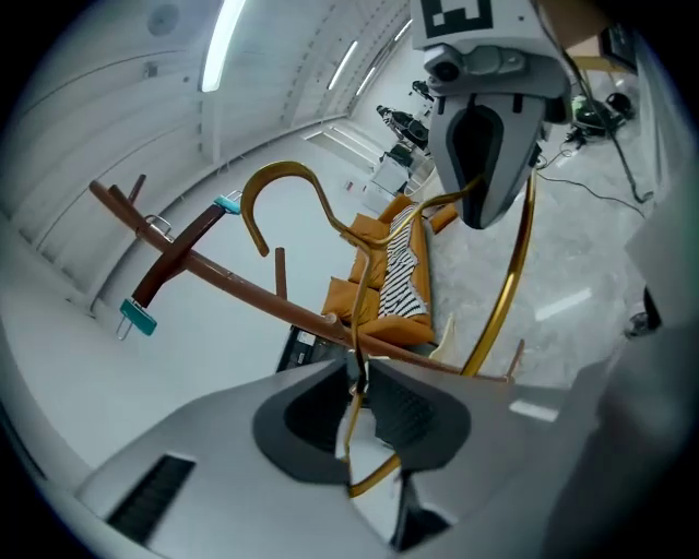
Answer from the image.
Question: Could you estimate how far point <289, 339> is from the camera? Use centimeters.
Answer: Maybe 92.6 centimeters.

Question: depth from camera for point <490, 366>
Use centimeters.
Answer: Point <490, 366> sits about 72.4 centimeters away.

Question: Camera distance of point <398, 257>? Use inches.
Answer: The depth is 62.5 inches.

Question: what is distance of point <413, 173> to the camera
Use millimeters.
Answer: That's 3052 millimeters.

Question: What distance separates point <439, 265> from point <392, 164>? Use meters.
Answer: Looks like 2.606 meters.

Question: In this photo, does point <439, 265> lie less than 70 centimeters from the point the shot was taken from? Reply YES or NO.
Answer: NO

